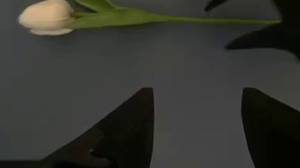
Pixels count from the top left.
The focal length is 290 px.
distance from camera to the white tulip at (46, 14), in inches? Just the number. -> 10.2
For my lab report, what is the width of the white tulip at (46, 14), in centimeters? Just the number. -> 4.5
